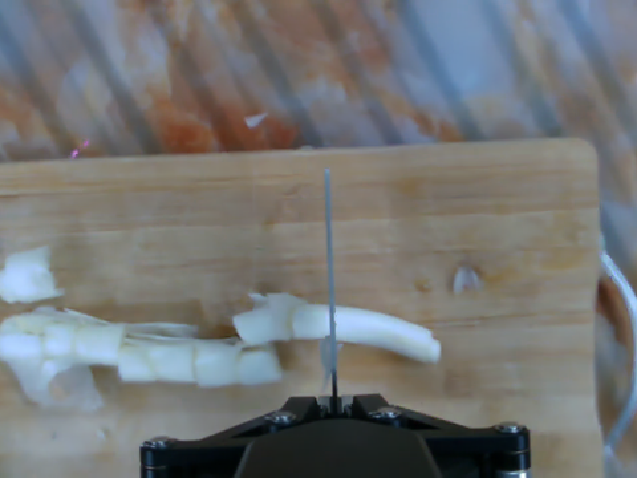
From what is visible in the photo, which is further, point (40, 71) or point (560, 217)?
point (40, 71)

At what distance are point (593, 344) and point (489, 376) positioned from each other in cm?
6.5

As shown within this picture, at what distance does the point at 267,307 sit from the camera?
31.9cm

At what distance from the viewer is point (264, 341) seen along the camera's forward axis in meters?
0.316

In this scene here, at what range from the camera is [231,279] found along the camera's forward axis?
32.9cm

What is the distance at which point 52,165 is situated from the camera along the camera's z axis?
328 mm

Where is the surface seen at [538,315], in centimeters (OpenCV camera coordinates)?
(12.0, 4.2, 32.3)

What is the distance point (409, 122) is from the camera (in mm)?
340

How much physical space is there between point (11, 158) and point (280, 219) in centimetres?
15.7

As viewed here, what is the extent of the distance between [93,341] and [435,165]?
0.201 metres

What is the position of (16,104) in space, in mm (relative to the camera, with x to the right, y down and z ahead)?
(-169, -75, 345)

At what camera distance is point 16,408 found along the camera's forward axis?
0.335m

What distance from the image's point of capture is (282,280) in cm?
32.8

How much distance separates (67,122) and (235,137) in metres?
0.094

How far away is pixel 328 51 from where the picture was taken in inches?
13.39

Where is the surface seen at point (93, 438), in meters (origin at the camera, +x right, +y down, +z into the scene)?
(-0.124, 0.110, 0.335)

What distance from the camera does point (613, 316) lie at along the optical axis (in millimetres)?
336

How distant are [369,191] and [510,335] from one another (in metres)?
0.110

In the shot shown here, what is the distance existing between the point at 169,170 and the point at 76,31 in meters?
0.097
